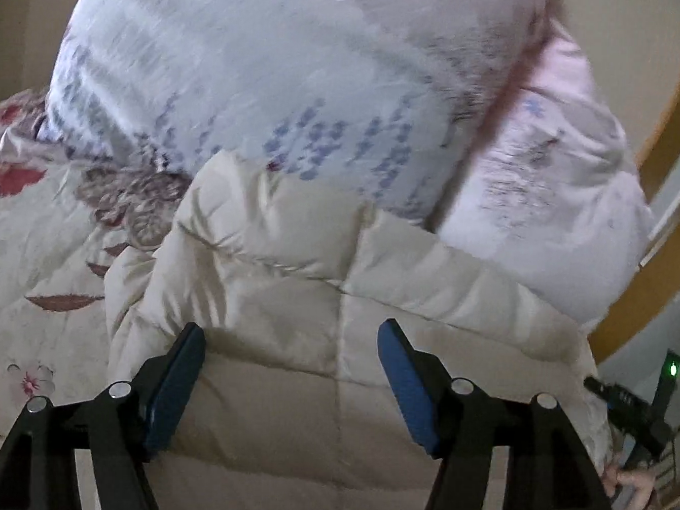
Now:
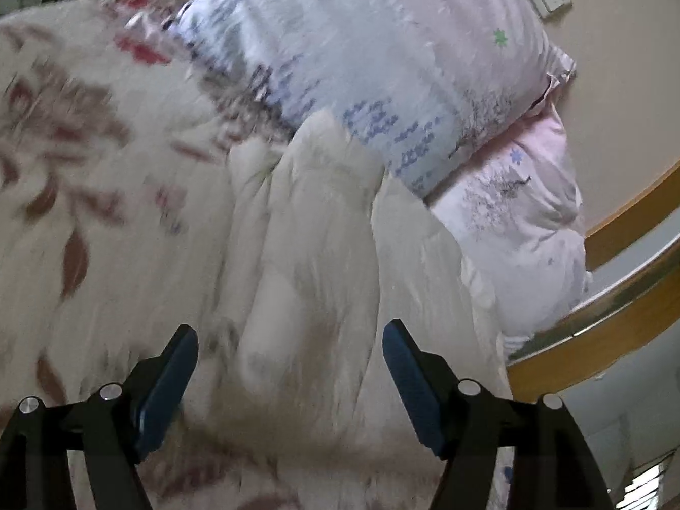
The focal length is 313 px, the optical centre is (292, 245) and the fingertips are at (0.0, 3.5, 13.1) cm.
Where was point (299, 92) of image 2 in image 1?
[193, 146]
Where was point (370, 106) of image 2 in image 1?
[299, 122]
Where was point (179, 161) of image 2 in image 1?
[45, 323]
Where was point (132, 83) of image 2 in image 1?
out of view
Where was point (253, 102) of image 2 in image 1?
[156, 177]
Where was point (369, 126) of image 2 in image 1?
[309, 150]
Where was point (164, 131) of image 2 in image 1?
[28, 285]
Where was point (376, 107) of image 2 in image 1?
[308, 120]
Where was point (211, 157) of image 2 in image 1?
[85, 297]
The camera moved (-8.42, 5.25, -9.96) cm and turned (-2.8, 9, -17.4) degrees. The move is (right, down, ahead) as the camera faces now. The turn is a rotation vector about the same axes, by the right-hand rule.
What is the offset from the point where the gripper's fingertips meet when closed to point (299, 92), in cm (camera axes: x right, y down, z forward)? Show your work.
In image 1: (193, 146)
Lens distortion: small
Without the rotation = (193, 146) rotated by (2.8, -9, 17.4) degrees = (174, 88)
Parallax in x = 174 - 299 = -125 px
Pixels from centre = 174 - 292 = -118 px
Depth = (focal length × move right - pixels from centre × move ahead) / parallax = (313 × (-8.42) - (-118) × (-9.96)) / (-125) = (-2635.46 - 1175.28) / (-125) = -3810.74 / (-125) = 30.5 cm
Right of the camera ≈ 0.8 cm
Down from the camera ≈ -16.3 cm
From the fingertips = (right, down, depth) - fingertips = (0.8, -16.3, 30.5) - (0.0, 3.5, 13.1) = (0.8, -19.8, 17.4) cm
Would the fingertips close on that exact spot? no
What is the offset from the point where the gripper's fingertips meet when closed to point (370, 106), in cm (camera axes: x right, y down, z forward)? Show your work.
In image 1: (299, 122)
Lens distortion: too large to triangulate
Depth by eye ≈ 30.3 cm
Right of the camera ≈ 8.4 cm
Down from the camera ≈ -14.9 cm
From the fingertips = (right, down, depth) - fingertips = (8.4, -14.9, 30.3) - (0.0, 3.5, 13.1) = (8.4, -18.4, 17.2) cm
Would the fingertips close on that exact spot? no
